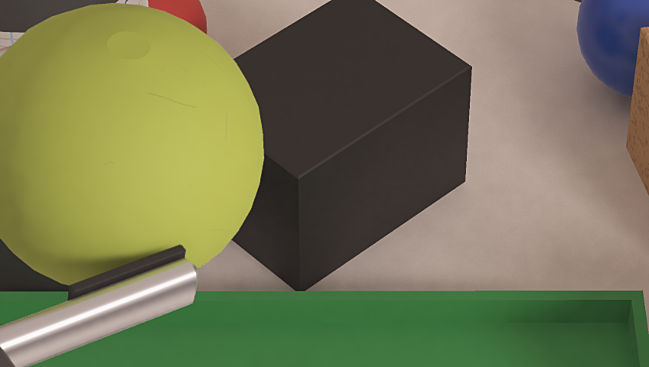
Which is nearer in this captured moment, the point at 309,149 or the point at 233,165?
the point at 233,165

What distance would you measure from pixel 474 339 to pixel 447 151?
90mm

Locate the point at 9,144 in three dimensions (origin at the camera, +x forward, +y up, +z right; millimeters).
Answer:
(498, 8, -68)

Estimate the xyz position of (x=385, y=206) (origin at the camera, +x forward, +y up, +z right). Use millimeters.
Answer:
(982, -10, 26)

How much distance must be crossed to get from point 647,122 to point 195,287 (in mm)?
525

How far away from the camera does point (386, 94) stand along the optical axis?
0.96 meters

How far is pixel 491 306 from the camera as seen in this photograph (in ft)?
3.11

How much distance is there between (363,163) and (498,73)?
5.62 inches

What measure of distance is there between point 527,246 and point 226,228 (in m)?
0.49

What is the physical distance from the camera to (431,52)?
97.6cm

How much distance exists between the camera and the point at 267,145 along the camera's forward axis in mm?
935

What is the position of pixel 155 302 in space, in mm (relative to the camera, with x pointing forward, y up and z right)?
(497, -26, -36)

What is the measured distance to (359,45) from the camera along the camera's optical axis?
979 millimetres

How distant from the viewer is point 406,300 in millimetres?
947

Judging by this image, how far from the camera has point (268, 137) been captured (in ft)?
3.08

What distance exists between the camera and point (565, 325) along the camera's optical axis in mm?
955

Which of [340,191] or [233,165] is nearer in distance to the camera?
[233,165]

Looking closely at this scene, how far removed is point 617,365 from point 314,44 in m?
0.19

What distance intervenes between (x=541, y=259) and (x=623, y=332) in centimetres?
5.4

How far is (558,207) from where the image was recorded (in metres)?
1.01
